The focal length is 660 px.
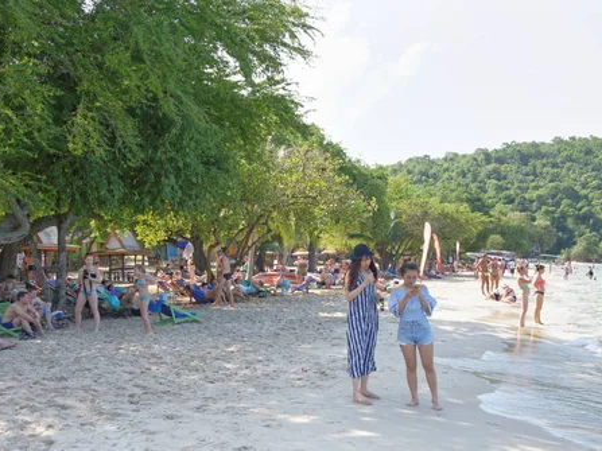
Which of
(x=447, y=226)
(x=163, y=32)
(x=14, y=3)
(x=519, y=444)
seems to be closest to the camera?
(x=519, y=444)

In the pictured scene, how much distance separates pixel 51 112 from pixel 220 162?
4018 millimetres

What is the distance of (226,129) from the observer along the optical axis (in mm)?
14734

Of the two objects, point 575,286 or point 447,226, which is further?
point 447,226

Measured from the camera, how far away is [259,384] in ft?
25.1

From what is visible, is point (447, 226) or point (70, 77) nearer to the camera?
point (70, 77)

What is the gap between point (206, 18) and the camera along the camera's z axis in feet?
41.3

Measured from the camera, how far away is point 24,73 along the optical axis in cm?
991

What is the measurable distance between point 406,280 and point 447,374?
2908mm

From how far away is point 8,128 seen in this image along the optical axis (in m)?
10.4

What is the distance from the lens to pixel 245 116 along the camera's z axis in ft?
50.9

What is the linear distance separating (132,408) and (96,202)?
23.4 feet

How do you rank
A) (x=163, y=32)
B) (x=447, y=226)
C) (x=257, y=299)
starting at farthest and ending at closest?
(x=447, y=226) → (x=257, y=299) → (x=163, y=32)

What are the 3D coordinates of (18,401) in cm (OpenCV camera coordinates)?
(-278, 174, 639)

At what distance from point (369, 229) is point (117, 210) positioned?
3222 centimetres

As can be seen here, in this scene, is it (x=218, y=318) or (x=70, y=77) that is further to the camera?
(x=218, y=318)

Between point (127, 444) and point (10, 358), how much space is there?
4.56 m

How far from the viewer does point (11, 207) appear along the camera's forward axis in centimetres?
1184

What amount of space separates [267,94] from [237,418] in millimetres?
11241

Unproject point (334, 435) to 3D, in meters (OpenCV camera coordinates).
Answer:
(0.28, 1.78, 5.59)

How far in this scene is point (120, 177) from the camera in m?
13.2

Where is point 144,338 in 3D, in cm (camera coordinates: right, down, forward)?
(-268, 194, 1121)

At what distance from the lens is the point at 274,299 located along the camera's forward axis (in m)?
21.8
